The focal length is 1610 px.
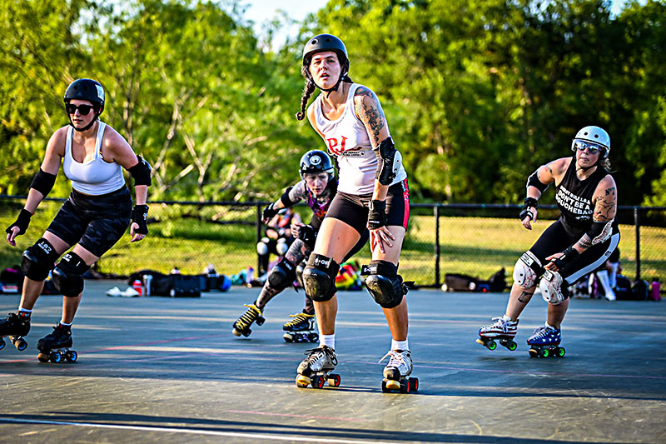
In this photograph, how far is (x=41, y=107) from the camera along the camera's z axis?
3844 centimetres

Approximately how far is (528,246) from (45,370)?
133 ft

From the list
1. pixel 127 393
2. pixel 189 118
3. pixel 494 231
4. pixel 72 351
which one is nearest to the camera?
pixel 127 393

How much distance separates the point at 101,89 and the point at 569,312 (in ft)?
32.7

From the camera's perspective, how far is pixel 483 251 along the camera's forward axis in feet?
161

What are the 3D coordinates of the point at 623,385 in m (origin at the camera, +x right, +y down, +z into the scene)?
(1.66, 0.94, 9.22)

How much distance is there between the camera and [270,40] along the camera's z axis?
4512 cm

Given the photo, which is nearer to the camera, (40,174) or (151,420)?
(151,420)

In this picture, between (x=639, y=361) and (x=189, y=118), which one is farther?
(x=189, y=118)

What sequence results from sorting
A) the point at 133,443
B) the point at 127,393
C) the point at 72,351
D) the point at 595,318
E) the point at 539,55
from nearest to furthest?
the point at 133,443 → the point at 127,393 → the point at 72,351 → the point at 595,318 → the point at 539,55

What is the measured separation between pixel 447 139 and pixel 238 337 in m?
64.3

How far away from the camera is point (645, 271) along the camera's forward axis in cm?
3972

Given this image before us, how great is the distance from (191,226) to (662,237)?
60.1ft

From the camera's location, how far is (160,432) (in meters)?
6.59

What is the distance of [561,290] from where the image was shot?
1197 centimetres

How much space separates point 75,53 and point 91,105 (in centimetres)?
2785

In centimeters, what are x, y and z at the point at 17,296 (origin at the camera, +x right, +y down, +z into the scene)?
(-431, 102, 2200)

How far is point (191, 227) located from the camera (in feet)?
125

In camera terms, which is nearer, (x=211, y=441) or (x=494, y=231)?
(x=211, y=441)

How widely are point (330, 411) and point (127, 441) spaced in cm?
150

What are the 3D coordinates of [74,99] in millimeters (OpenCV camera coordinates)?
(-1711, -810, 10648)

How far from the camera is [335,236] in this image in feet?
30.3

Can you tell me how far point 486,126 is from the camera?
7637 centimetres
